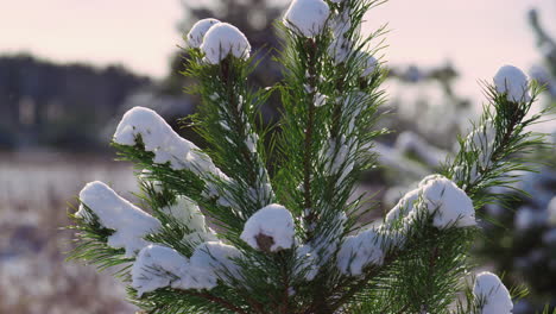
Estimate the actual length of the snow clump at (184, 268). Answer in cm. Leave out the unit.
12.4

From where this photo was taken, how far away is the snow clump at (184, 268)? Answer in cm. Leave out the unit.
84.3

